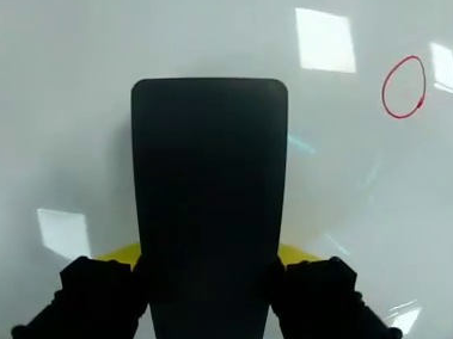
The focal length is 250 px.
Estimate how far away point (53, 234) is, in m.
0.11
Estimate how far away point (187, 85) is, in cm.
7.6
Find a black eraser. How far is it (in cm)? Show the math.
Position in the image: (210, 197)
Opposite edges: (138, 212), (281, 212)
Size in the image = 281 - 138 = 143 px
Real size ≈ 4.9 cm
Distance = focal length * real size / size in the image = 250 * 4.9 / 143 = 8.6 cm
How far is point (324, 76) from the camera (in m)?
0.10
